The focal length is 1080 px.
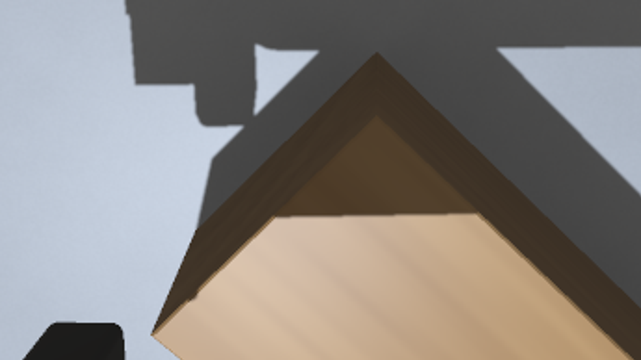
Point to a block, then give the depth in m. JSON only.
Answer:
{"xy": [428, 323], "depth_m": 0.176}

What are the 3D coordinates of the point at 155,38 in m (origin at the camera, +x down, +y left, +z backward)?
(-0.027, 0.032, -0.210)

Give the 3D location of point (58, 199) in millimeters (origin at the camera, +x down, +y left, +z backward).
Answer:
(4, 52, -222)

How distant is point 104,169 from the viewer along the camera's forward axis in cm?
22.0

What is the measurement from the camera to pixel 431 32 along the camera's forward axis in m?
0.207

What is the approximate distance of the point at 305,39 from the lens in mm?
209

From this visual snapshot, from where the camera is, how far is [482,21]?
0.675 feet

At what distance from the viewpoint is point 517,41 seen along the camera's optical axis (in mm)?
207

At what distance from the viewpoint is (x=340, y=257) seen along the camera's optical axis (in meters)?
0.173

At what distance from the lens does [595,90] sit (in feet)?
0.686

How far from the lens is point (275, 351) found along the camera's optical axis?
179 mm
